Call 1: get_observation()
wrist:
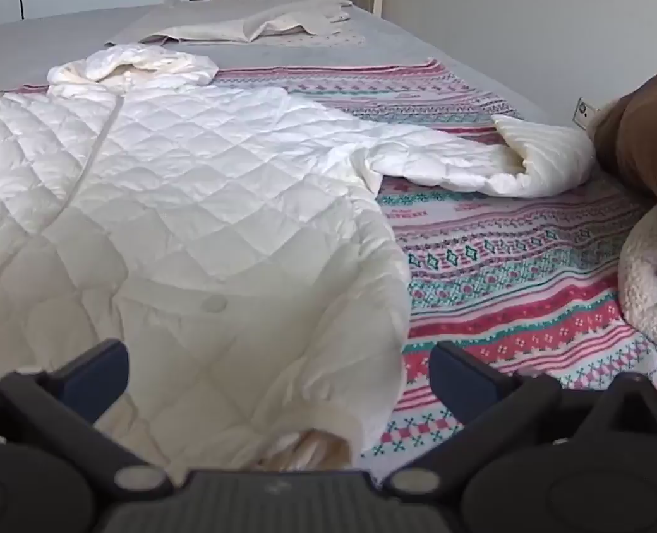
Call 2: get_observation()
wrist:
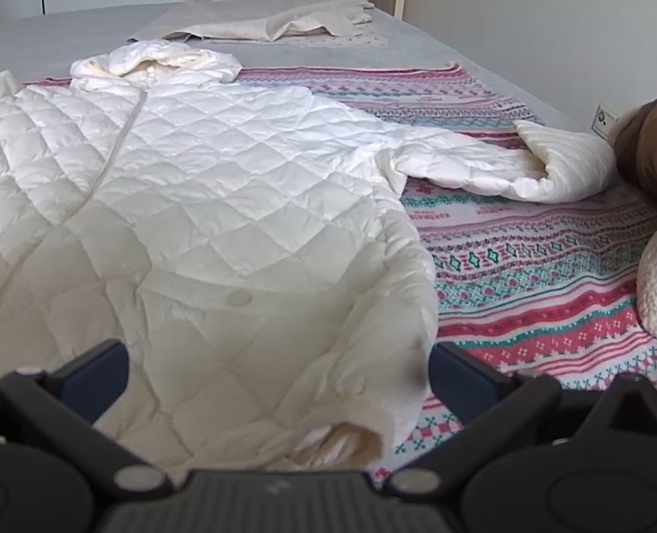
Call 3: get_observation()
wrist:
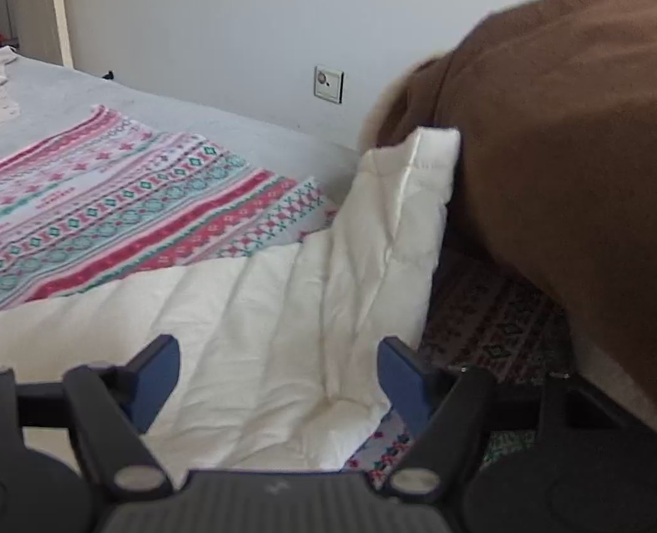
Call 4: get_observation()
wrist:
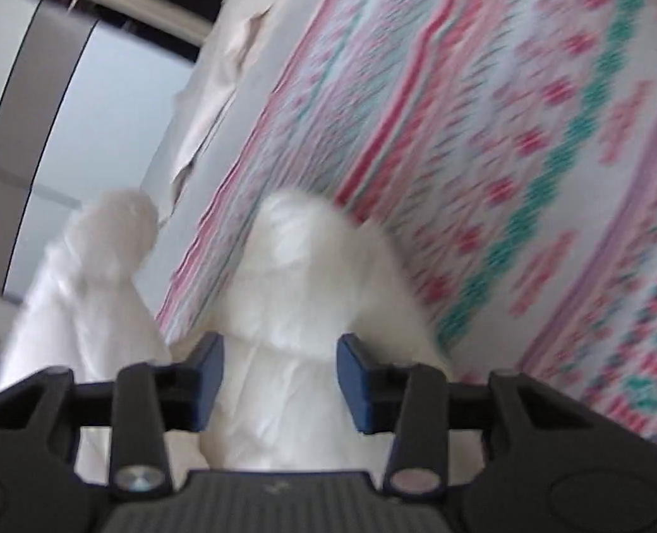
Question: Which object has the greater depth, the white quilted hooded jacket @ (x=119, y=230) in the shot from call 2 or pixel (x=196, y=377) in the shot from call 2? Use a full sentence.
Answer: The white quilted hooded jacket @ (x=119, y=230) in the shot from call 2 is further away.

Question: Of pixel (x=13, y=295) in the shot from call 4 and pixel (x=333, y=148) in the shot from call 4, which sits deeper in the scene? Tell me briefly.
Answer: I'd go with pixel (x=13, y=295) in the shot from call 4.

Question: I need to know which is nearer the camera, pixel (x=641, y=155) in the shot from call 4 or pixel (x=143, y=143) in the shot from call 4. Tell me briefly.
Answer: Should be pixel (x=641, y=155) in the shot from call 4.

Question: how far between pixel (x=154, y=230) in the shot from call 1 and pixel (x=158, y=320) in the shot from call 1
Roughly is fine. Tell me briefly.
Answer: 3 inches or so.

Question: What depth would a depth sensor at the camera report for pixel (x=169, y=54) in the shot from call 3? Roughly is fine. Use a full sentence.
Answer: Pixel (x=169, y=54) in the shot from call 3 sits about 54 inches away.

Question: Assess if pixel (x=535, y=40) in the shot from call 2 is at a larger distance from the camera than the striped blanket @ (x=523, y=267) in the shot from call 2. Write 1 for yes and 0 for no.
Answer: 1

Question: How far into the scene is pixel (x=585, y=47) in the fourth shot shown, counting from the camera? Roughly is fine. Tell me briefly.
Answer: I'd estimate 7 inches.

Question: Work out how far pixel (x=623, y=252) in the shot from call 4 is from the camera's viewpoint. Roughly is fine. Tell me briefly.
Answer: Depth: 6 inches.

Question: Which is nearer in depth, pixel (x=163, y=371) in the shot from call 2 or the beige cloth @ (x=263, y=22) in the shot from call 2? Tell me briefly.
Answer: pixel (x=163, y=371) in the shot from call 2

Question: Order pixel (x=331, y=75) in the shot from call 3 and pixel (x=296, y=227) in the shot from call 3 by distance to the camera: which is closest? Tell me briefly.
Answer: It's pixel (x=296, y=227) in the shot from call 3.

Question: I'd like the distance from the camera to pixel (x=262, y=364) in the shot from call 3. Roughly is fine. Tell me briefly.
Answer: Somewhere near 8 inches.

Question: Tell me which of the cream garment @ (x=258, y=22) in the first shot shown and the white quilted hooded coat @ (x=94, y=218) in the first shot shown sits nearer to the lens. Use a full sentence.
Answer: It looks like the white quilted hooded coat is nearer.

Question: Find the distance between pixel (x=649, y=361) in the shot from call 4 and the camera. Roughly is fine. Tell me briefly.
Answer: 5 inches or so.

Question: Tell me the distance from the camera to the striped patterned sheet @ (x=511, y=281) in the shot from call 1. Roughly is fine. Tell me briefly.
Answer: Maybe 13 inches.

